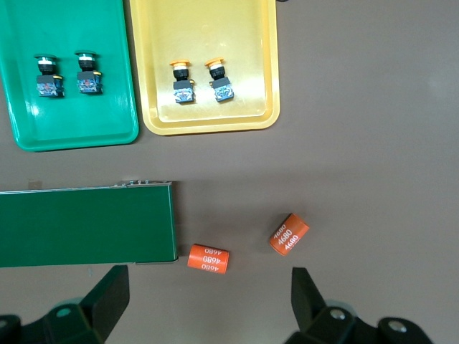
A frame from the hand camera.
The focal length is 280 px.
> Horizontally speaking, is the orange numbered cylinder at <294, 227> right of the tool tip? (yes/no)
Yes.
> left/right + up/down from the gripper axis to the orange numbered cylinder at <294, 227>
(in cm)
14 centimetres to the right, then 10 centimetres down.
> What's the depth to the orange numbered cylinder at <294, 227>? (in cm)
About 56 centimetres.
